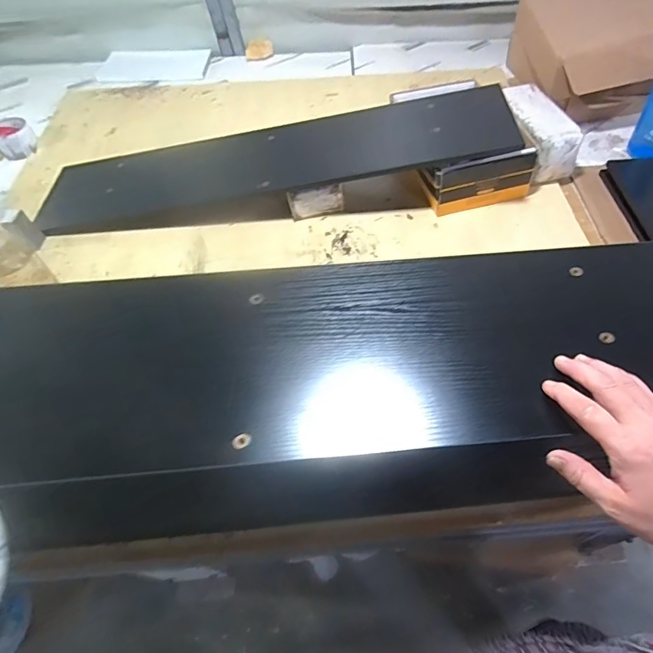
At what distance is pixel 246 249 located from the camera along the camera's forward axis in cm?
88.0

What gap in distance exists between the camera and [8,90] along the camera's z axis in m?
1.407

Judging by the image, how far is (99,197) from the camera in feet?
3.260

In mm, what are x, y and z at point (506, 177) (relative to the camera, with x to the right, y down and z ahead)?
(367, -297, 839)

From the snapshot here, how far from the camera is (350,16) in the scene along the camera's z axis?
4.597ft

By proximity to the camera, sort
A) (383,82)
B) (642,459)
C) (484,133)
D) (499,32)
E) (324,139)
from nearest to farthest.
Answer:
(642,459)
(484,133)
(324,139)
(383,82)
(499,32)

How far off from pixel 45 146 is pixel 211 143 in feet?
1.469

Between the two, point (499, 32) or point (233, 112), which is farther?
point (499, 32)

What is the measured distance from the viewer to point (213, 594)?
4.167 ft

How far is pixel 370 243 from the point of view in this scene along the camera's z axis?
843 mm

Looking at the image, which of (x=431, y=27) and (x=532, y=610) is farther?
(x=431, y=27)

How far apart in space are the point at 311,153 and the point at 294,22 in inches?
26.84

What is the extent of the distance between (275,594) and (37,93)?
5.195ft

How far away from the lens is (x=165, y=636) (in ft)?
4.049

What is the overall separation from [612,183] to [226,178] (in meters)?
0.851

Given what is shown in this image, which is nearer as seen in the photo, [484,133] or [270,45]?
[484,133]

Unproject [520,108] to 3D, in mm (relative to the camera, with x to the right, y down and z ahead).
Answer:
(424, -467, 905)

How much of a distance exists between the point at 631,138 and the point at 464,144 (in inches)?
18.35

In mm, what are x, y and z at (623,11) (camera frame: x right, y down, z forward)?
(726, -760, 995)

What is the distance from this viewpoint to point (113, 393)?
0.496 m

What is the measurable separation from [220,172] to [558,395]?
0.903m

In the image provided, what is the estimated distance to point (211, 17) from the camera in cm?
139.1

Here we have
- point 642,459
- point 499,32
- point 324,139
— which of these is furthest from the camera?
point 499,32
